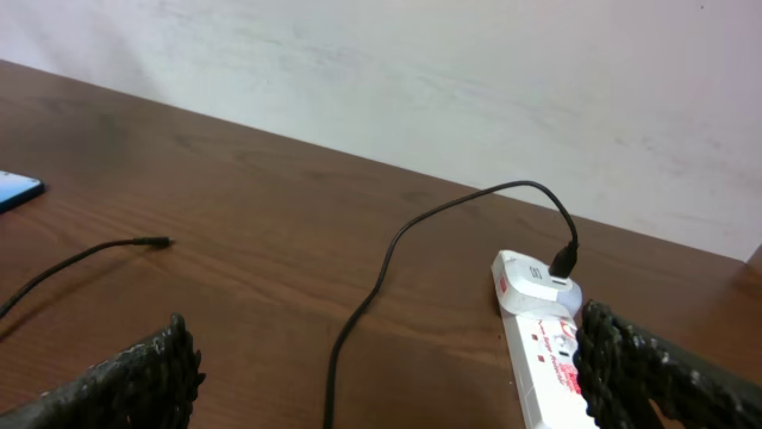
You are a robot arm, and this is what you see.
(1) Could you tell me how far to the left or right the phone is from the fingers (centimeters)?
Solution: From here, 33.5 centimeters to the left.
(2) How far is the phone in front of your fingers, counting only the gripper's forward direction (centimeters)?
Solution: 26.1 centimeters or so.
